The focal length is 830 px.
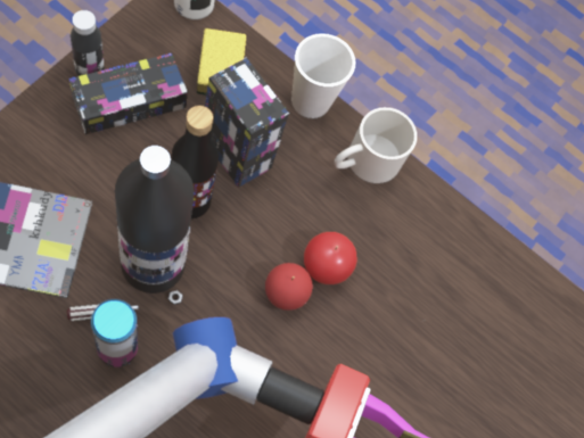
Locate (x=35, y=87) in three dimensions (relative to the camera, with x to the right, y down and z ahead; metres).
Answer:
(-0.374, -0.193, 1.205)

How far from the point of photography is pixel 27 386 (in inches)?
40.77

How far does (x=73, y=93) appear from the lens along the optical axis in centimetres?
117.8

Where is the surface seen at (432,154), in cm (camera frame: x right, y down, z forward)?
(33.5, -15.5, 202.4)

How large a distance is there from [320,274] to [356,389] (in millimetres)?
201

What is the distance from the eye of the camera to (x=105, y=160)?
1177 millimetres

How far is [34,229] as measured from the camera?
110.9cm

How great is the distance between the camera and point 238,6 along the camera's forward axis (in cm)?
210.2

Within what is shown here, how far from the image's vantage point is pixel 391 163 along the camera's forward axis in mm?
1177

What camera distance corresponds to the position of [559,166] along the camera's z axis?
2.07 m

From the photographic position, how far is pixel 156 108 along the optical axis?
119.9 cm

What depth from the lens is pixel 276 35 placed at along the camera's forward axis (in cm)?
208.5

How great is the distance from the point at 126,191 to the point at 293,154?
392 mm

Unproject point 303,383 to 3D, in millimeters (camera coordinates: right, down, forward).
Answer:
(13, 191, 955)
